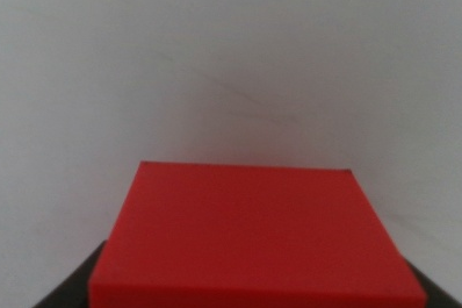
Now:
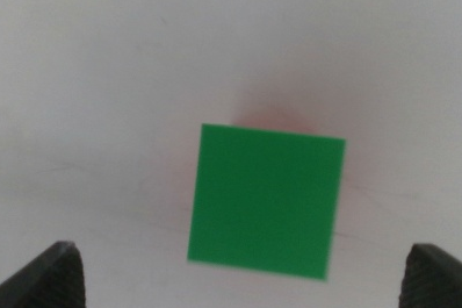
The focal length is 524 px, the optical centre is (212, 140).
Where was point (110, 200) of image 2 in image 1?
out of view
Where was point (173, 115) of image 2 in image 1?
[11, 121]
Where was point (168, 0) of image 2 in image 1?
out of view
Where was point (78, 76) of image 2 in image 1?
out of view
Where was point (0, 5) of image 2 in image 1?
out of view
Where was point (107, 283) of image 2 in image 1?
out of view
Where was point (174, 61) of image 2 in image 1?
out of view
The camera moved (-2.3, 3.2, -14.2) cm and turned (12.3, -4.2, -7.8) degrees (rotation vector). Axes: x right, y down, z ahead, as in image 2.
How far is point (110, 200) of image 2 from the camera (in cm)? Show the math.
Match in image 1: out of view, so can't triangulate
Depth by eye ~ 28.9 cm
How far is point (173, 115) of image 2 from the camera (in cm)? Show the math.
Match in image 1: (11, 121)
Lens distortion: small
With the camera's turn undone = (11, 121) rotated by (-12.3, 4.2, 7.8) degrees = (49, 209)
Parallax in x = 49 - 173 = -124 px
Pixels from centre = 49 - 212 = -163 px
Depth = (focal length * move right - pixels from centre * move ahead) / parallax = (524 * (-2.3) - (-163) * (-14.2)) / (-124) = (-1205.2 - 2314.6) / (-124) = -3519.8 / (-124) = 28.4 cm
